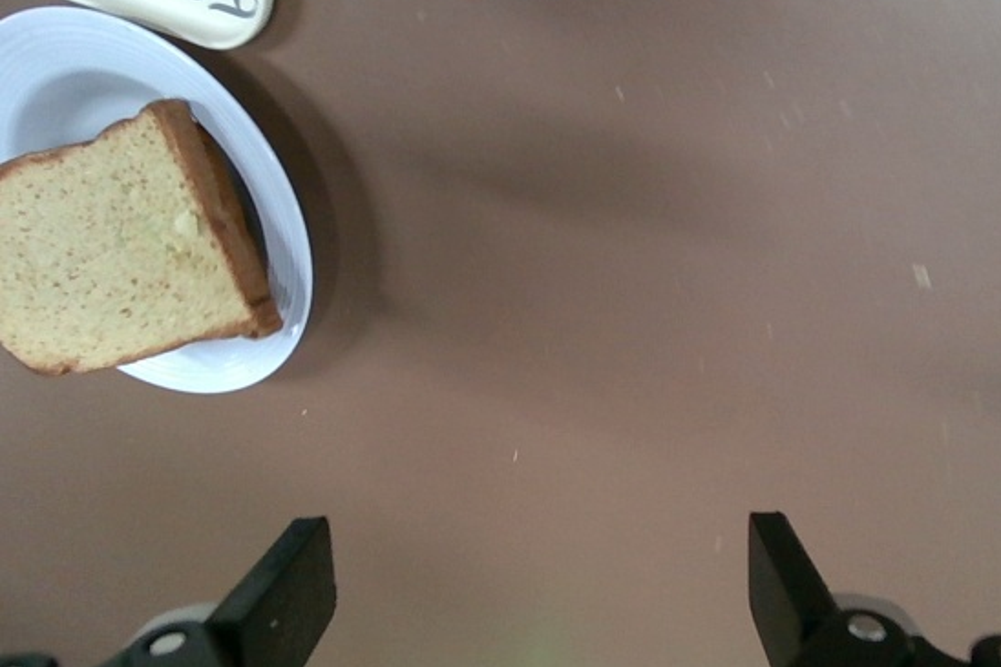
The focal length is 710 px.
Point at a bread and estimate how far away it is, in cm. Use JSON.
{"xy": [132, 264], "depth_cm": 34.7}
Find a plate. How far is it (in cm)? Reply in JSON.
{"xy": [79, 68], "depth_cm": 35.7}
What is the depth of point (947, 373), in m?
0.338
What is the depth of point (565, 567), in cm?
45.9
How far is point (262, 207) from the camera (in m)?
0.361
